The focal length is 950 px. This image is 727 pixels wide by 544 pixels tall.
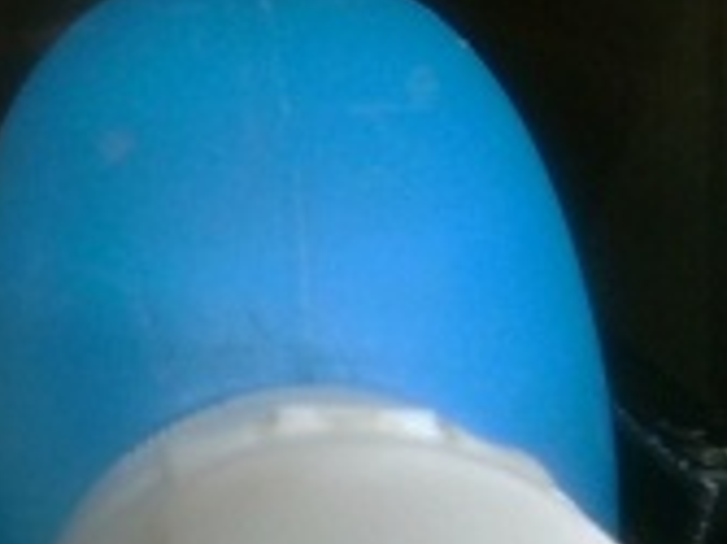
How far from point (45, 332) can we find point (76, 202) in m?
0.011

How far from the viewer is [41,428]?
0.069m

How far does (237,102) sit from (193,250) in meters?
0.014

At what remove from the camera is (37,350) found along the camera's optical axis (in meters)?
0.071

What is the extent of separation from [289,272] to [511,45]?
93 mm

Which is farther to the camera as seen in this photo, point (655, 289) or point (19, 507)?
point (655, 289)

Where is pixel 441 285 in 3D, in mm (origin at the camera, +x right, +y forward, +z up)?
(6, 78, -1)

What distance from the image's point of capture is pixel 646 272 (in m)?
0.113

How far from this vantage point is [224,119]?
0.078 m

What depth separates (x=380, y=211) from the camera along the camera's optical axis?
0.078 m

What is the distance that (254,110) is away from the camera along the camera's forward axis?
7.9 cm

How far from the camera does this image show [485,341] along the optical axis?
0.257ft

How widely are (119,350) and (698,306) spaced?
0.178 ft

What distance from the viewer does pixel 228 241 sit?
0.073m

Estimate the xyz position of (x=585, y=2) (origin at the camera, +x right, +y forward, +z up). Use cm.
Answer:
(2.7, 13.2, 3.4)

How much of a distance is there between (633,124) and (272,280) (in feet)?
0.212

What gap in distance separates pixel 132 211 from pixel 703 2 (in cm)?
6.5

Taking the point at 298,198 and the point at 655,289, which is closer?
the point at 298,198

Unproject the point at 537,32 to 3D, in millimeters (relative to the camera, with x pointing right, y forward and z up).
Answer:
(23, 146, 34)

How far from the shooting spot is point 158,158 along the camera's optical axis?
0.248 feet
